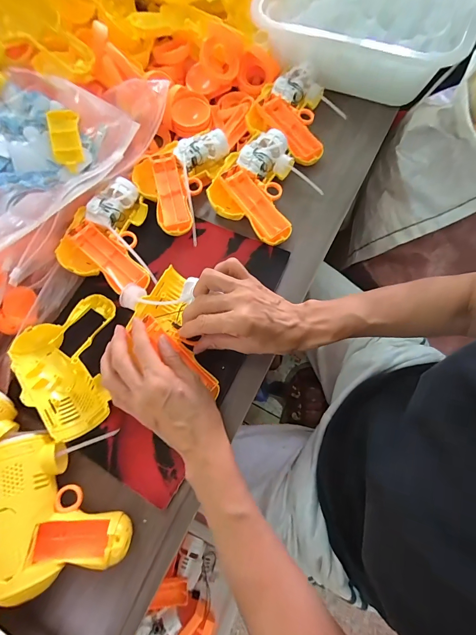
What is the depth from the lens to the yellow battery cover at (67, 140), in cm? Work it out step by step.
Opposite edges: (62, 109), (72, 173)
Actual span across the line of sight ≈ 8.0 cm
Apparent span = √((72 - 62)² + (173 - 109)²) = 65 px
Focal length ≈ 310 px
Distance = focal length · actual span / apparent span = 310 · 8.0 / 65 = 38.2 cm
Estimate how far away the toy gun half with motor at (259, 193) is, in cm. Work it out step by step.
Opposite edges: (284, 134), (219, 216)
Actual span across the line of sight ≈ 14.2 cm
Apparent span = √((284 - 219)² + (216 - 134)²) = 105 px
Distance = focal length · actual span / apparent span = 310 · 14.2 / 105 = 41.9 cm
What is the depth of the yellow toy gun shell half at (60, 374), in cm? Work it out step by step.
Opposite edges: (80, 300), (80, 437)
Actual span across the line of sight ≈ 15.7 cm
Apparent span = 437 - 300 = 137 px
Distance = focal length · actual span / apparent span = 310 · 15.7 / 137 = 35.5 cm
